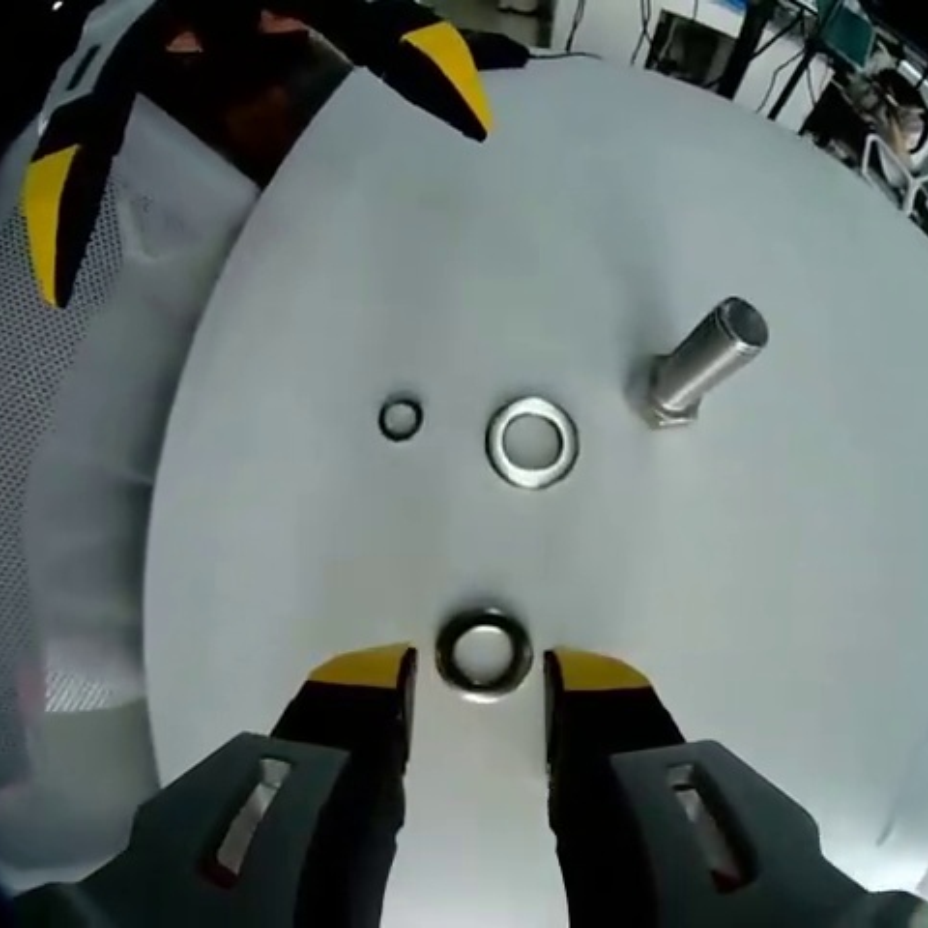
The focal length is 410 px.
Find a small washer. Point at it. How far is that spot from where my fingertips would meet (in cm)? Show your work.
Where the fingertips would meet: at (474, 659), depth ≈ 12.5 cm
Small washer: at (530, 478), depth ≈ 14.7 cm
Ahead = object depth − fingertip depth = 14.7 − 12.5 = 2.2 cm
Right of the fingertips ≈ 2.0 cm
Down from the fingertips ≈ -5.9 cm
Straight-line distance = √(ahead² + right² + down²) = √(2.2² + 2.0² + (-5.9)²) = 6.6 cm
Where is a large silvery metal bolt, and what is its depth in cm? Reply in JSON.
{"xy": [731, 333], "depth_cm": 9.0}
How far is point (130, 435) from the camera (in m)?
0.171
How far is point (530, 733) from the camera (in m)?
0.129
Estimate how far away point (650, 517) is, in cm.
14.3
